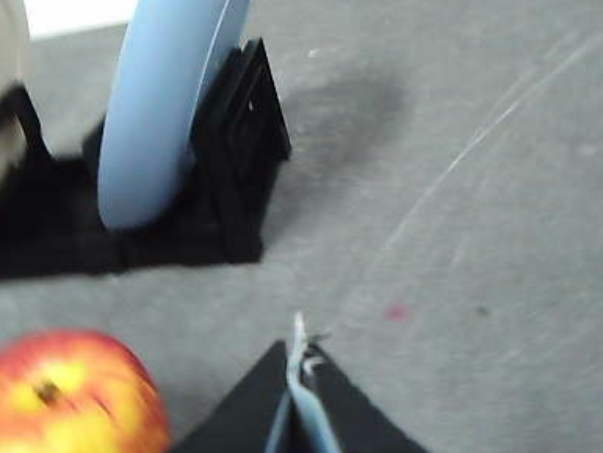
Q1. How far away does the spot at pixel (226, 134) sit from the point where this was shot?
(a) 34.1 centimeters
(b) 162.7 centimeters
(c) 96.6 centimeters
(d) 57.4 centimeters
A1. (a) 34.1 centimeters

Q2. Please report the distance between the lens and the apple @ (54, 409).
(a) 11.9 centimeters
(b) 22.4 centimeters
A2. (b) 22.4 centimeters

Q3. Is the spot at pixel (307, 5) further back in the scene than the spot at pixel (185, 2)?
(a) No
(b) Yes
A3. (b) Yes

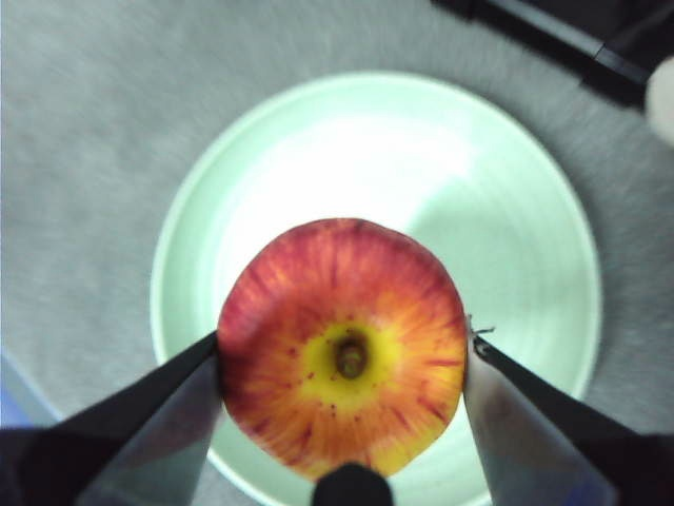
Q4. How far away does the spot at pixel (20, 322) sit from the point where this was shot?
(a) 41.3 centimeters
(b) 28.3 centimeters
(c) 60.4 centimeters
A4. (b) 28.3 centimeters

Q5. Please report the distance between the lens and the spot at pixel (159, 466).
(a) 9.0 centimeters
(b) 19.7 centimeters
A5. (a) 9.0 centimeters

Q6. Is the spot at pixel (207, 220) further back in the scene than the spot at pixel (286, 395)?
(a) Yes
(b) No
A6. (a) Yes

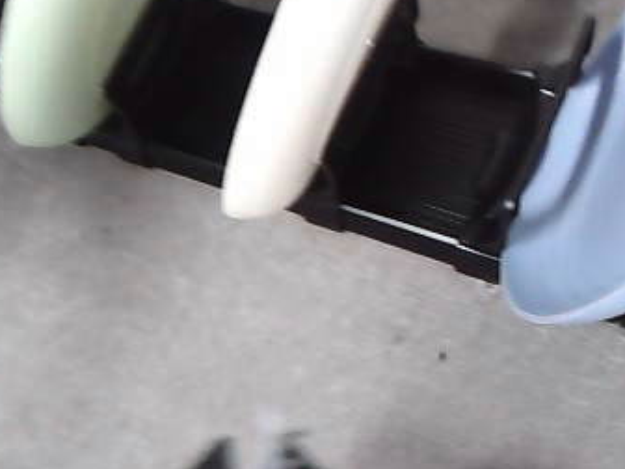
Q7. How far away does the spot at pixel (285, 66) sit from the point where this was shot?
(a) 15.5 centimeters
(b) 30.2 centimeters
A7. (b) 30.2 centimeters

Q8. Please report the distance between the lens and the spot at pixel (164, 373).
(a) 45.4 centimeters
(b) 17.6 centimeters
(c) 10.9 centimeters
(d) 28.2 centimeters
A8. (a) 45.4 centimeters

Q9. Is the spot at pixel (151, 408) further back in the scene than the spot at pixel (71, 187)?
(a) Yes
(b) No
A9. (b) No

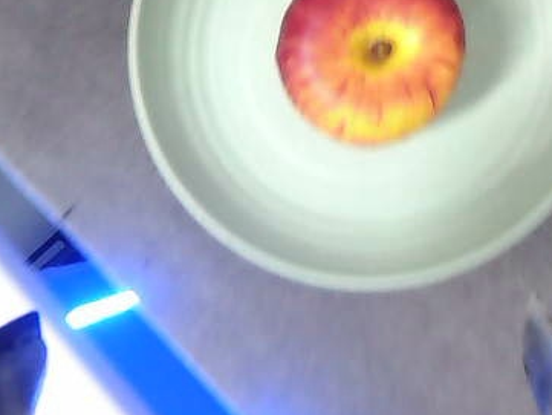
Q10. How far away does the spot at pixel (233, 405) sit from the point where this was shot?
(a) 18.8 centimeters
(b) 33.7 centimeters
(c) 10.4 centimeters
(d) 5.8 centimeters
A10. (b) 33.7 centimeters

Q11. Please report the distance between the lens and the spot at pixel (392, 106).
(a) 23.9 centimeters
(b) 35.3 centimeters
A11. (a) 23.9 centimeters

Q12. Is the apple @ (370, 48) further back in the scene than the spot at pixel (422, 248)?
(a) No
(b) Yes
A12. (a) No

